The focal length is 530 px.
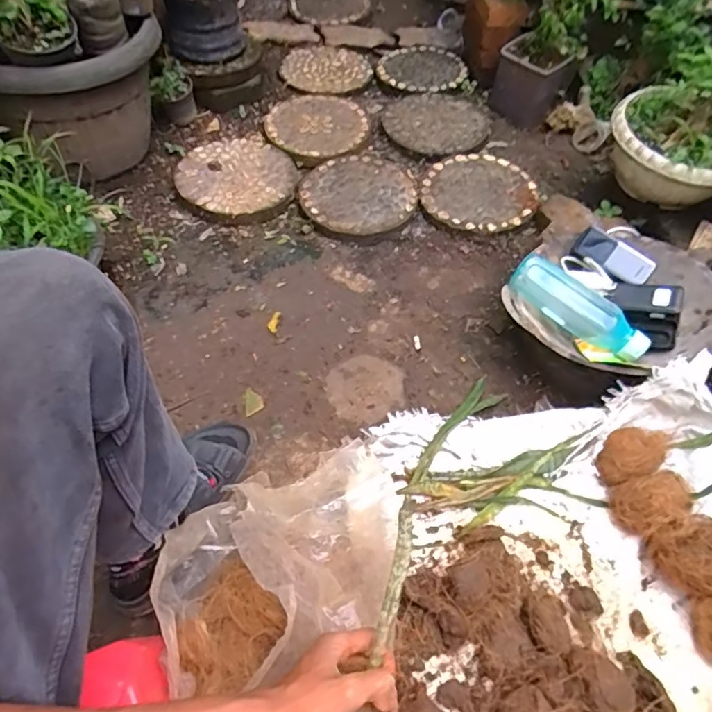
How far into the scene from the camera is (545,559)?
0.725m

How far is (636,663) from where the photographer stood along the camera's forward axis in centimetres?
63.8

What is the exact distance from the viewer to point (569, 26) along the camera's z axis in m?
1.127

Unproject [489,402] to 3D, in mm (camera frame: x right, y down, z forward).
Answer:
(212, 73, 846)

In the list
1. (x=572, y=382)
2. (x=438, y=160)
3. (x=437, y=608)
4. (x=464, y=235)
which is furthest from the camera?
(x=438, y=160)

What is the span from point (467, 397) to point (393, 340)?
0.174 m

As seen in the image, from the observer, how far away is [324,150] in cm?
118.5

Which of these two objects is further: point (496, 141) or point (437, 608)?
point (496, 141)

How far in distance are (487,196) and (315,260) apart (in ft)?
1.260

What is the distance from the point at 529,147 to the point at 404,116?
302mm

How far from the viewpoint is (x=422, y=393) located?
2.867ft

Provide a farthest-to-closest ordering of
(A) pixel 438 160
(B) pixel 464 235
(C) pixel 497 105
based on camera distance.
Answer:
(C) pixel 497 105, (A) pixel 438 160, (B) pixel 464 235

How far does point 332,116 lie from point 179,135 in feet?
1.151

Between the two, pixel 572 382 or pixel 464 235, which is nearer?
pixel 572 382

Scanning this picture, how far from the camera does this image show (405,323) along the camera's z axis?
0.969 m

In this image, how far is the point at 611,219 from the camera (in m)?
1.033

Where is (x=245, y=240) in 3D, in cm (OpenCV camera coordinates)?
(-21.9, -22.9, 105.8)

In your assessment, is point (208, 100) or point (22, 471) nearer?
point (22, 471)

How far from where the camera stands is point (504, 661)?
0.625 meters

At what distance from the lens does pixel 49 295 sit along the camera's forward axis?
32.1cm

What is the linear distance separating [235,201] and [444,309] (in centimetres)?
47.3

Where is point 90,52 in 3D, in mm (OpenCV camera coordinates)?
(-443, -507, 892)

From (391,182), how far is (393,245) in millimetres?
161
